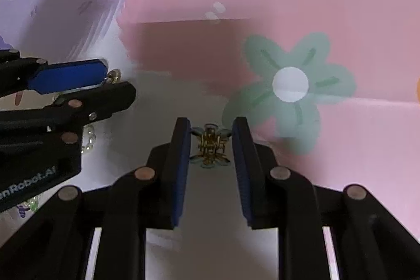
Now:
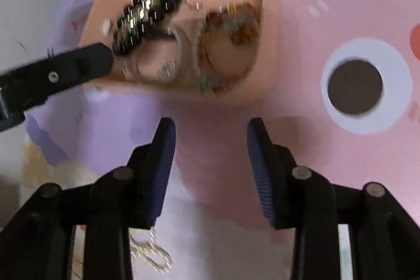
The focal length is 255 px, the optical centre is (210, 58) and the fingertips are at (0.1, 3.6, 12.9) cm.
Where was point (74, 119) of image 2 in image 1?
[28, 14]
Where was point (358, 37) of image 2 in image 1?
out of view
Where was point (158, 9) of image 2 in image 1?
out of view
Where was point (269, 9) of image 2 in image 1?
out of view
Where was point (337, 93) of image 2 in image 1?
out of view
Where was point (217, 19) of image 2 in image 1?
out of view
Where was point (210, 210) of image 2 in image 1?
[141, 63]
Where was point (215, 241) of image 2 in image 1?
[145, 95]
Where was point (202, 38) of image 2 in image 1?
out of view
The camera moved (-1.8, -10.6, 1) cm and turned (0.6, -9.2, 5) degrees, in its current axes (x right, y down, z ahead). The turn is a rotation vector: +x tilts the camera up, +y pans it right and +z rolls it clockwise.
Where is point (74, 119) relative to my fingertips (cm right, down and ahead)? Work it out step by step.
Same point in image 1: (28, 14)
Lens distortion: too large to triangulate
Depth by eye ≈ 26.8 cm
Right of the camera ≈ -16.4 cm
Down from the camera ≈ 7.3 cm
Offset = (right, down, depth) − fingertips = (-16.4, 7.3, 26.8) − (0.1, 3.6, 12.9) = (-16.5, 3.7, 13.9) cm
Between the fingers? no
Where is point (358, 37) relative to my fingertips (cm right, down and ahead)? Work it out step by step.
Same point in image 1: out of view, so can't triangulate
Depth by eye ≈ 16.4 cm
Right of the camera ≈ 10.9 cm
Down from the camera ≈ -1.6 cm
Offset = (right, down, depth) − fingertips = (10.9, -1.6, 16.4) − (0.1, 3.6, 12.9) = (10.8, -5.2, 3.5) cm
Between the fingers? no
